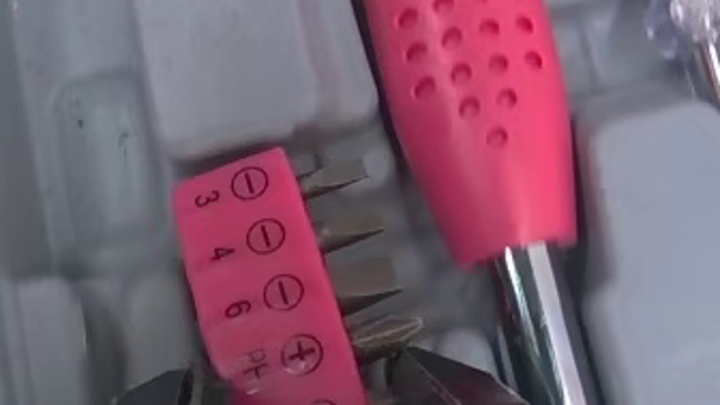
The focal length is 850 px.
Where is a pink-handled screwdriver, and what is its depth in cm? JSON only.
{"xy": [463, 39], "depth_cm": 10.1}
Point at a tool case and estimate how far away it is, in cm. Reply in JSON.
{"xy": [43, 7], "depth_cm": 12.7}
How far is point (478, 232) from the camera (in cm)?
10.2
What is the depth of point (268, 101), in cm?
10.7
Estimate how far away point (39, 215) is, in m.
0.12
